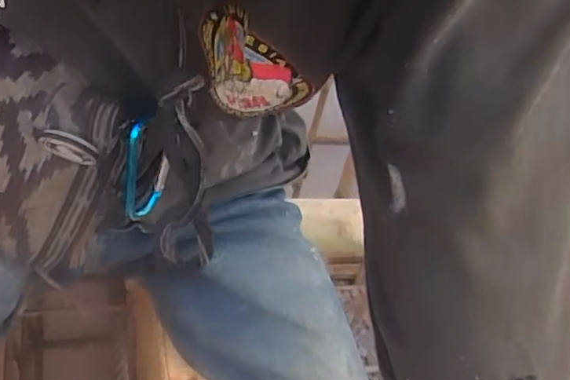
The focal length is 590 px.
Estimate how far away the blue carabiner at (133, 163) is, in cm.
36.3
